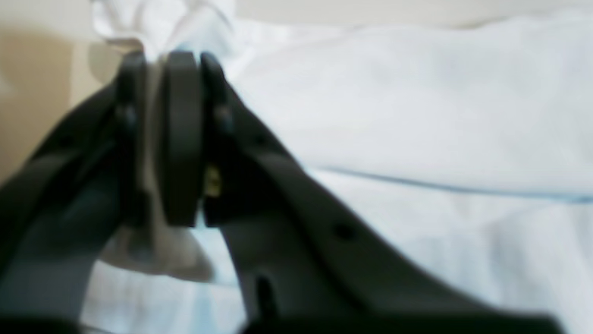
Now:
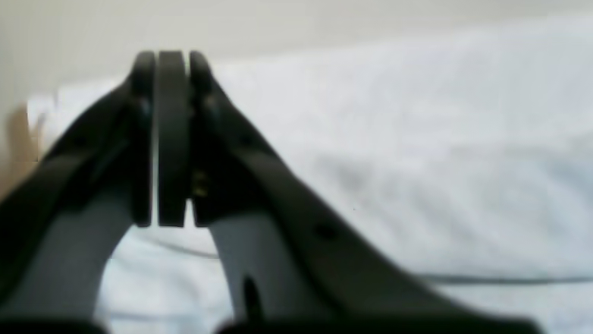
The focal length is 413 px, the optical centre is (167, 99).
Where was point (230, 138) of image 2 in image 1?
on the gripper
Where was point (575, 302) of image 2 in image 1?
out of view
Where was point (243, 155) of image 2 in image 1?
on the gripper
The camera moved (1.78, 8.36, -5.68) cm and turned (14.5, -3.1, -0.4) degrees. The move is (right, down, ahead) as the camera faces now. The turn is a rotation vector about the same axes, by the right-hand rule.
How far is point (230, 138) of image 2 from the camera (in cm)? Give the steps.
Same point in image 1: it moves with the camera, so can't triangulate
Depth ≈ 8.8 cm
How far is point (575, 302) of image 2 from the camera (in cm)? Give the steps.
Same point in image 1: out of view, so can't triangulate
Depth ≈ 14.2 cm
